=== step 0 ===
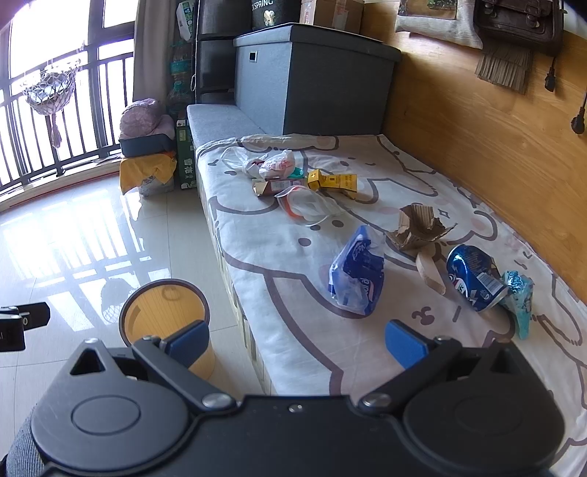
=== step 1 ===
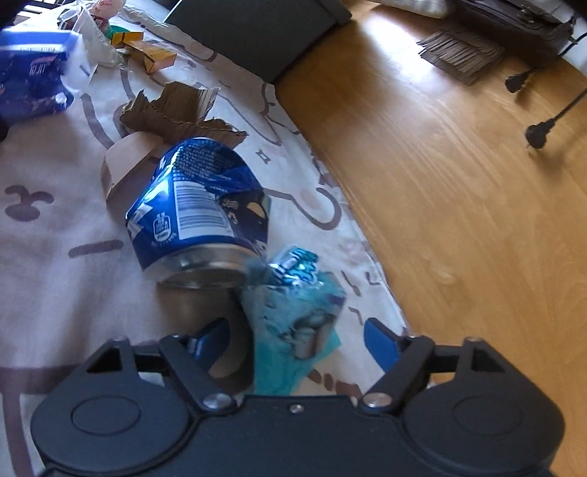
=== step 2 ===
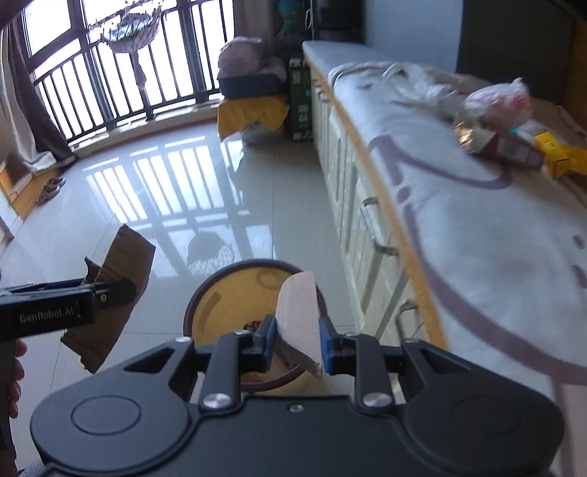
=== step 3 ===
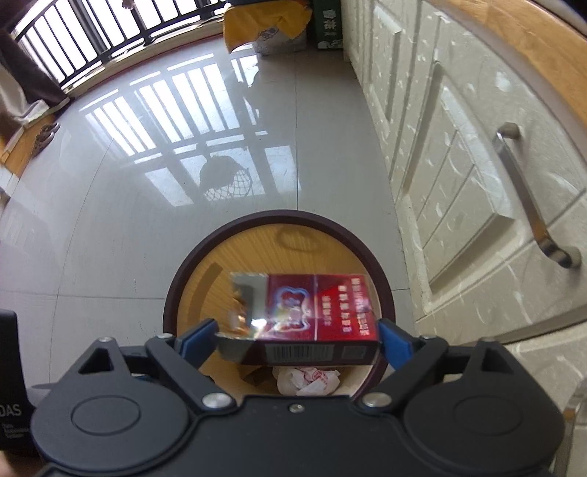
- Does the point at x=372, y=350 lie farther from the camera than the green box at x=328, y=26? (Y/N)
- N.
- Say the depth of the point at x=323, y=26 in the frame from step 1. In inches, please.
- 20.9 inches.
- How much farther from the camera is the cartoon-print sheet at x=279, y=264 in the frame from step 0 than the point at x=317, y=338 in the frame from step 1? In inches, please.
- 8.8 inches.
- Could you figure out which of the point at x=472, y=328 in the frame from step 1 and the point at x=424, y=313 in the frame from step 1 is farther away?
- The point at x=424, y=313 in the frame from step 1.
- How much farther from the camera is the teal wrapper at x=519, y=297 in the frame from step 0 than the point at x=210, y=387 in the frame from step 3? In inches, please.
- 9.7 inches.
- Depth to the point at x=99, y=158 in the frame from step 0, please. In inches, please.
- 64.3 inches.
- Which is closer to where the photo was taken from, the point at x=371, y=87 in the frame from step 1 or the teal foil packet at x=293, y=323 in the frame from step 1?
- The teal foil packet at x=293, y=323 in the frame from step 1.
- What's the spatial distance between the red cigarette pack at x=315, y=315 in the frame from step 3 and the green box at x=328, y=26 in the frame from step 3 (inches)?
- 46.0 inches.
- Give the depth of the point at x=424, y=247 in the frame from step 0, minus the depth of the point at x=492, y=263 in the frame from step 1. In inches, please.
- 5.3 inches.
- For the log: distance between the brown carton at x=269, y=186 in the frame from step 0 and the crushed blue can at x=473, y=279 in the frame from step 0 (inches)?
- 14.4 inches.
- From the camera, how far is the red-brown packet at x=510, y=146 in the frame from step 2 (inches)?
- 6.9 inches.
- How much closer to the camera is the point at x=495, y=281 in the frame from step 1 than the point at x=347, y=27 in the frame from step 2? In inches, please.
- 21.4 inches.
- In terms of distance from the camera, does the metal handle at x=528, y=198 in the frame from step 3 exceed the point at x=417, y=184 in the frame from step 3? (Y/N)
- N.
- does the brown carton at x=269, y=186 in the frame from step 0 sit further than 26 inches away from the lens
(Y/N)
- N.
